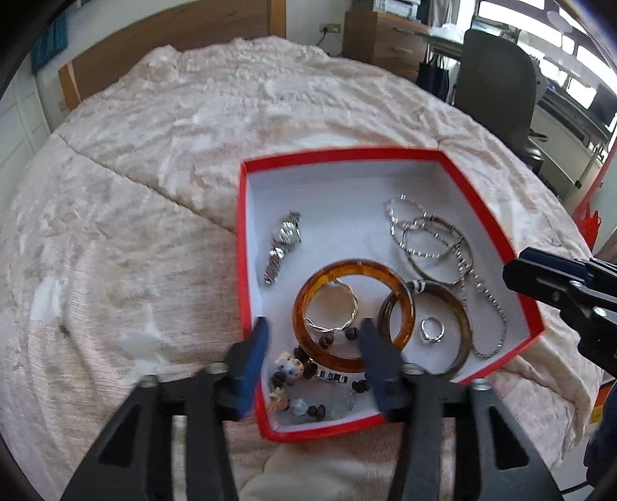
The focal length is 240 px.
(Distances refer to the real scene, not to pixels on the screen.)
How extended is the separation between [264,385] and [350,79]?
656 mm

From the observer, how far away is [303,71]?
54.6 centimetres

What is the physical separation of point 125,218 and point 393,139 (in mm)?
329

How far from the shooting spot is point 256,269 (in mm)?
170

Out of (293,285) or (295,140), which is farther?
(295,140)

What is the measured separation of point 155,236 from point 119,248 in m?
0.044

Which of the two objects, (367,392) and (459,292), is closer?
(367,392)

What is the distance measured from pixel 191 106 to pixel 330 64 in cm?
46.3

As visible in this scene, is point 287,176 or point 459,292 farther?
point 287,176

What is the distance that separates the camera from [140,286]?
0.151 metres

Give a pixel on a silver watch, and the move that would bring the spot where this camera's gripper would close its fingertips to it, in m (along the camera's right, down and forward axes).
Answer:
(283, 244), offset (-0.023, -0.048, 0.052)

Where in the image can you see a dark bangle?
[458, 304]

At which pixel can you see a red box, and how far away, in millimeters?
[477,200], 179 millimeters

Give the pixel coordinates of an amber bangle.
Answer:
(353, 271)

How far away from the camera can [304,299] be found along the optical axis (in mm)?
151

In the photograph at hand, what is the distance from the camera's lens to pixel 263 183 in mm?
206

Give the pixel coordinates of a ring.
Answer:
(431, 329)

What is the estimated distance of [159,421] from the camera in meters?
0.049

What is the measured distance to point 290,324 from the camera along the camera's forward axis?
150 millimetres

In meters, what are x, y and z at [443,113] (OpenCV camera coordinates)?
(0.263, -0.303, 0.359)

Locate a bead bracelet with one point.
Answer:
[297,370]

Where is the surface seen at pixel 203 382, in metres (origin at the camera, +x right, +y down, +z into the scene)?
(-0.037, 0.040, 0.066)

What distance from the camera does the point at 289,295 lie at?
0.161 metres
